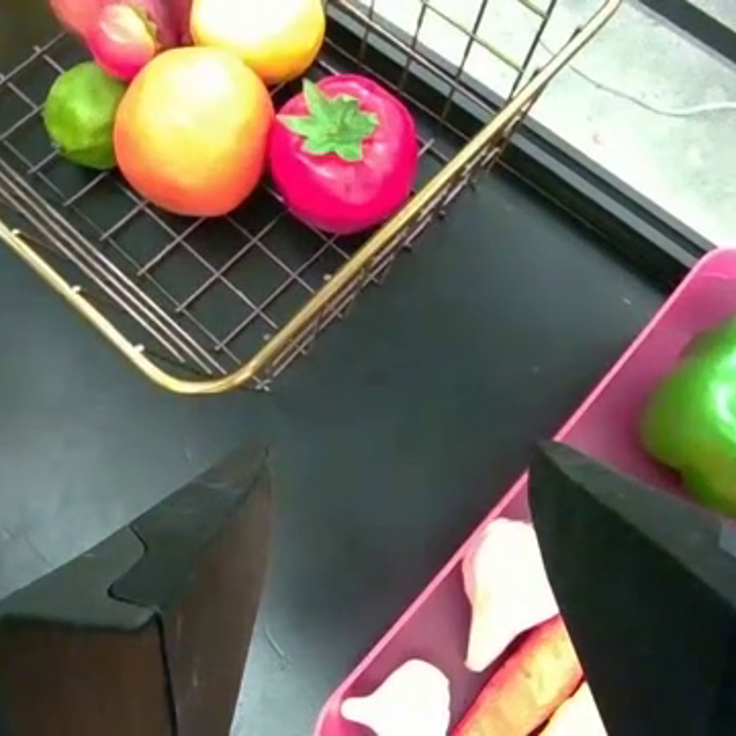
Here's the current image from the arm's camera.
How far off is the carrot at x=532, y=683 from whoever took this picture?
Approximately 25.6 cm

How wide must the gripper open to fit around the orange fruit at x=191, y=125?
Approximately 6.5 cm

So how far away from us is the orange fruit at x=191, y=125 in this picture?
Approximately 28.1 cm

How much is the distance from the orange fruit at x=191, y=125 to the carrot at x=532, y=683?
Approximately 26.5 cm

